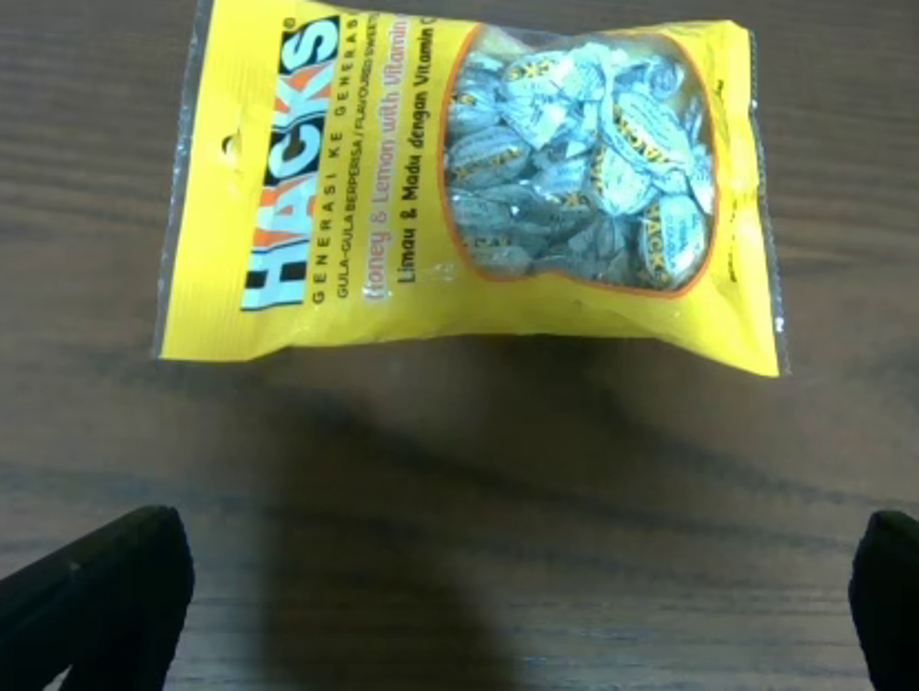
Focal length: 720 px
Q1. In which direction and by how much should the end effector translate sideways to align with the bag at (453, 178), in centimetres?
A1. left: 1.5

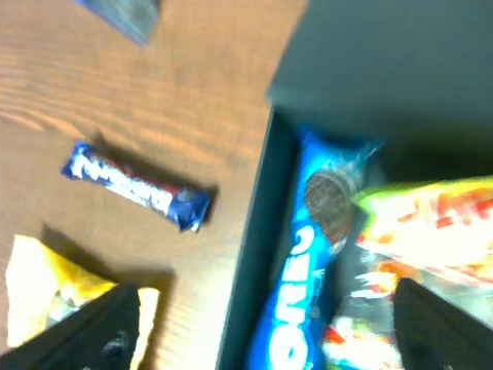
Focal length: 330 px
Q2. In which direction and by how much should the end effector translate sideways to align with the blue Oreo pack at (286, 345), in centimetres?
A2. right: 1.4

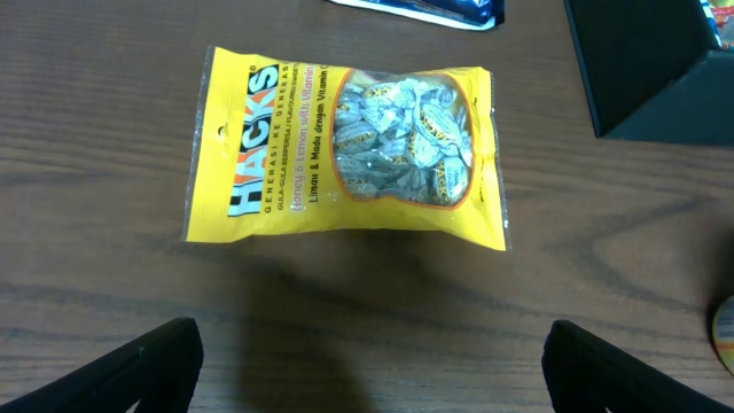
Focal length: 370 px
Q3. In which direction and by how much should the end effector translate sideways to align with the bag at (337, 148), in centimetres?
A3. left: 1.5

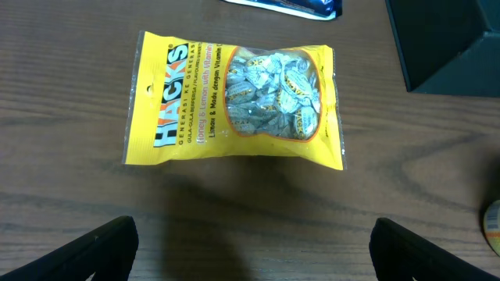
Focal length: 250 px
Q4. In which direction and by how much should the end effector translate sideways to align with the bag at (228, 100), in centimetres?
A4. left: 1.7

